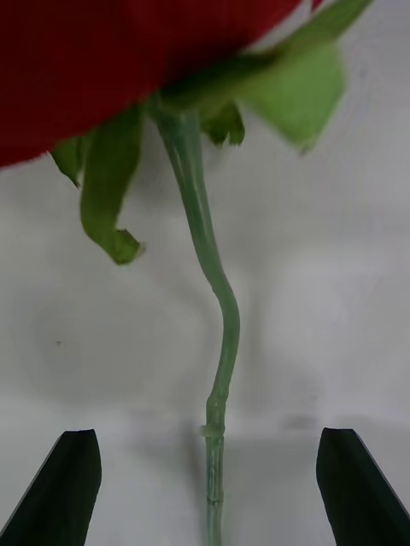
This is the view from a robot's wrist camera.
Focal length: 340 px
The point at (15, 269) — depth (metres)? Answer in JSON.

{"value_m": 0.104}

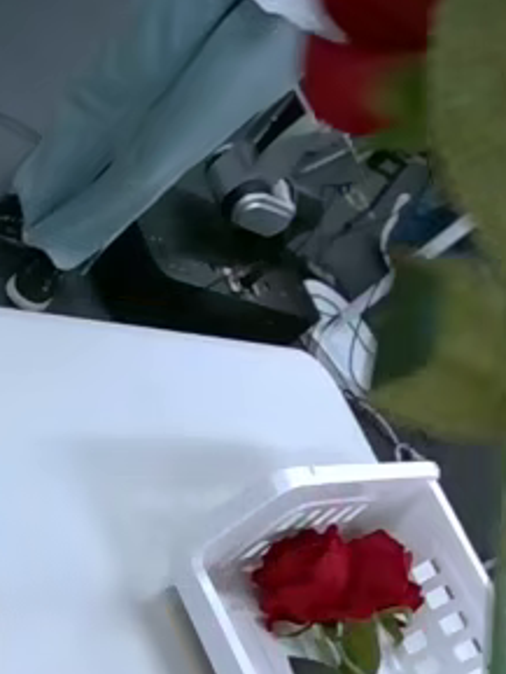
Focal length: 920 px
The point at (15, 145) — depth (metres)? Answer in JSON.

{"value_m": 2.277}

